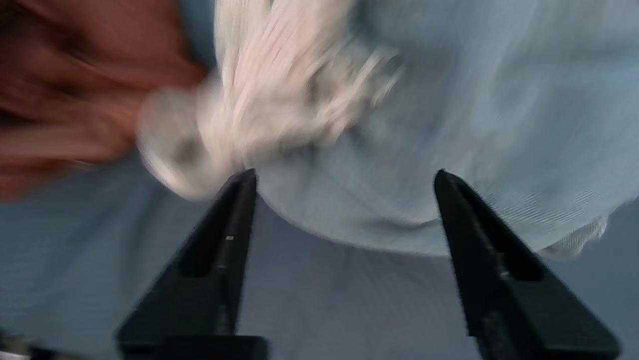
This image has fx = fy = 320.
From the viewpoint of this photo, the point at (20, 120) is 16.6 cm away.
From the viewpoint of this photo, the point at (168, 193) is 19.3 cm away.
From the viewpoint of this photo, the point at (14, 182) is 17.6 cm away.
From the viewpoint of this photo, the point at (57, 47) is 16.4 cm away.
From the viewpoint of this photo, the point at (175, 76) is 17.5 cm away.
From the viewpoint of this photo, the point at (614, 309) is 23.0 cm away.
